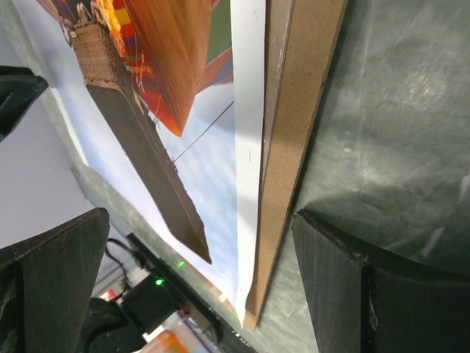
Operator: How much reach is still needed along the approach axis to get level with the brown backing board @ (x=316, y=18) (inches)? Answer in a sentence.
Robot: I'd say 0.5 inches.
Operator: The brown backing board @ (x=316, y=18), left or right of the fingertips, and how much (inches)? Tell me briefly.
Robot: Probably 1.4 inches right.
